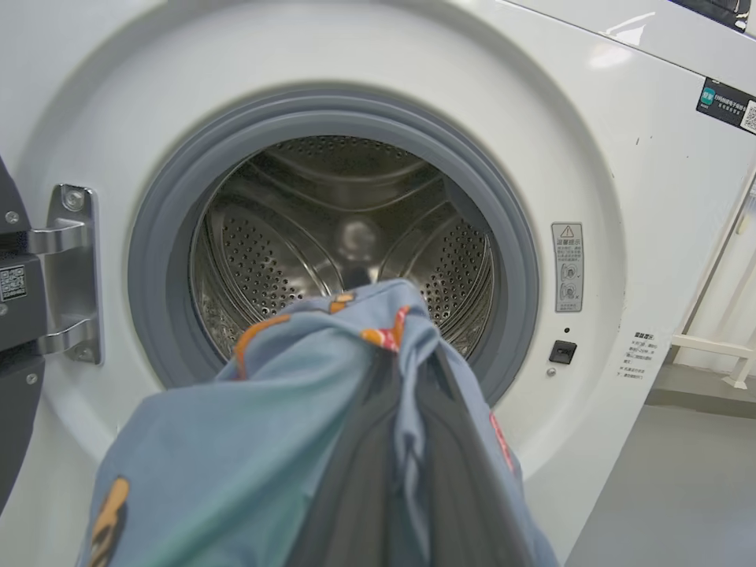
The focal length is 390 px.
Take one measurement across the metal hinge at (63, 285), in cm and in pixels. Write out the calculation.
Physical size ≈ 12.3 cm
Edges: (59, 185), (66, 354)
Size in the image = √((66 - 59)² + (354 - 185)²) = 169 px
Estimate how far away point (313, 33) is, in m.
0.24
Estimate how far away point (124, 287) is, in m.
0.29
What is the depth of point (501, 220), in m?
0.30
